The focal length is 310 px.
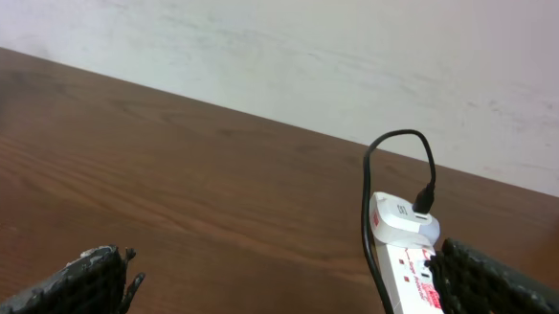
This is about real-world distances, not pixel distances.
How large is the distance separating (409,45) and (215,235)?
0.446 metres

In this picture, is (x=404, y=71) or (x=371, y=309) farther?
(x=404, y=71)

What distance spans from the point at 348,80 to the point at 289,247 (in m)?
0.358

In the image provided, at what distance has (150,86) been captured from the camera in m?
0.631

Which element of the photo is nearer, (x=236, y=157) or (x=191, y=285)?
(x=191, y=285)

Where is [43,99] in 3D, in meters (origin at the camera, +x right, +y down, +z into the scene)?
(-0.389, -0.095, 0.501)

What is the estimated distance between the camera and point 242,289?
0.276 m

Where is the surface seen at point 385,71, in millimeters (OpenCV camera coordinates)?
(189, -153, 557)

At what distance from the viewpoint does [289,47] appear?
0.559m

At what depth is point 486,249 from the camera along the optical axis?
0.393 meters

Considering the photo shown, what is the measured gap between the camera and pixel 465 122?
58.2 cm

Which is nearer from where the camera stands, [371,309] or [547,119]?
[371,309]

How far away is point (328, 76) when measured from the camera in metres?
0.575

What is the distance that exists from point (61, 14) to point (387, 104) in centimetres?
64.2

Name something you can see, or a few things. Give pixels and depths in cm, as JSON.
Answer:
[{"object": "pale wall", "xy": [354, 46], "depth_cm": 54.5}, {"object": "white adapter", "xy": [398, 216], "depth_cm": 33.3}]

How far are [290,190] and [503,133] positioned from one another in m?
0.443

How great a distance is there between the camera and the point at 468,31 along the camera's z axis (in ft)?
1.674

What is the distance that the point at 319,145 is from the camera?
1.817 feet
